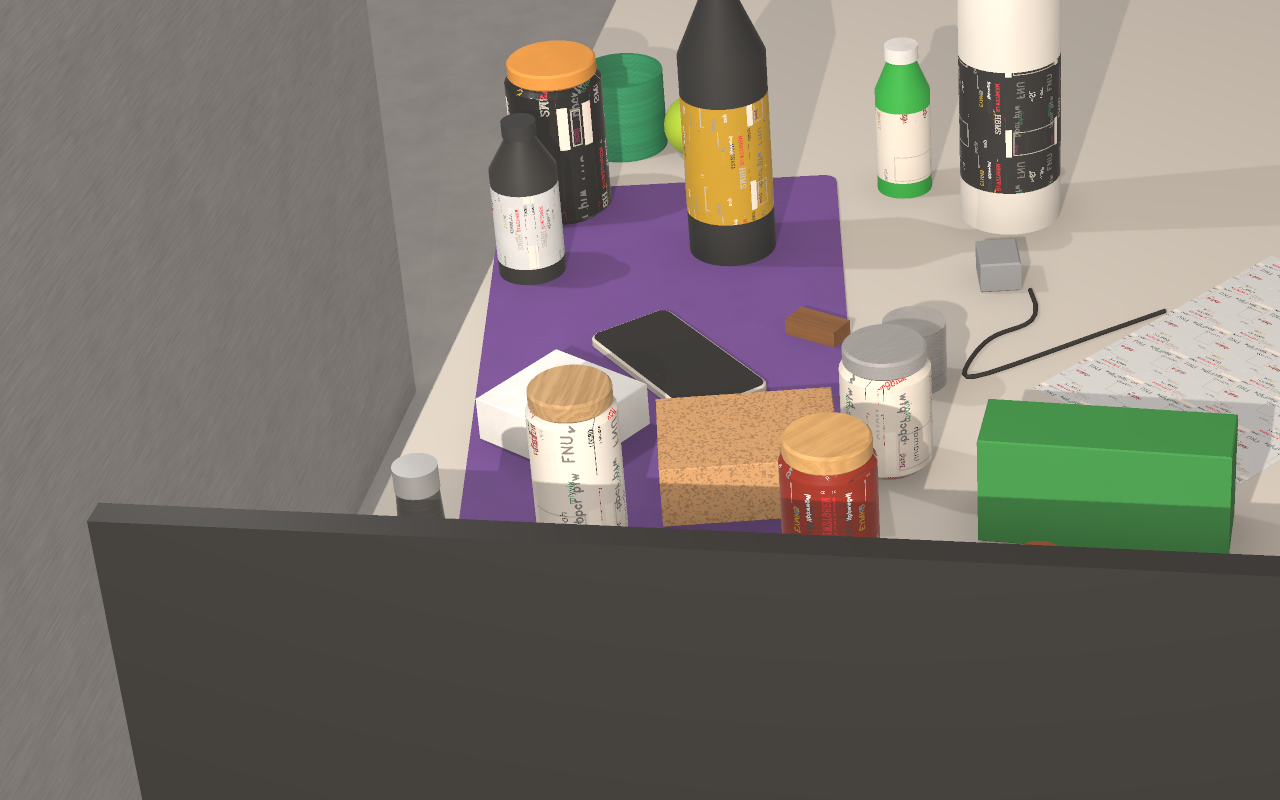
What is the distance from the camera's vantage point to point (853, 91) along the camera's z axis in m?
2.871

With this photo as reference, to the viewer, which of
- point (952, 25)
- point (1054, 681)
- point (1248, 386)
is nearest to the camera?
point (1054, 681)

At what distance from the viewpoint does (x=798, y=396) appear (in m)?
2.286

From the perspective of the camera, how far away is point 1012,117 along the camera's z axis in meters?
2.540

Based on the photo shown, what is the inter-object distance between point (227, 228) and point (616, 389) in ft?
2.442

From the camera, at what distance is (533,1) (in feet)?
15.339

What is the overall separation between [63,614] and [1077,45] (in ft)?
3.710

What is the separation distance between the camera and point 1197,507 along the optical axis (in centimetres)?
213.3

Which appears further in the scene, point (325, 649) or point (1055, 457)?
point (1055, 457)

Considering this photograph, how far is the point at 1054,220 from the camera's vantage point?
261.2 centimetres

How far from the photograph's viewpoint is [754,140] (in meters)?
2.528

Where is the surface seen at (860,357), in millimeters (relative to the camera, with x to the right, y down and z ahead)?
(165, -32, 2226)

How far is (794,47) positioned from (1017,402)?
34.04 inches

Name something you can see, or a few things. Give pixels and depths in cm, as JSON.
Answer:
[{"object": "block", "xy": [817, 326], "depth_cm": 245.1}]

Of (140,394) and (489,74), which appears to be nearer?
(140,394)

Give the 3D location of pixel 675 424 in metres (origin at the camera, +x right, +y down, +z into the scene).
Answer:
(0.027, 0.019, 2.264)

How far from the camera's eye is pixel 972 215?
2.610 meters

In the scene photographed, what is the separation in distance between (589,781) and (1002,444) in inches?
20.20
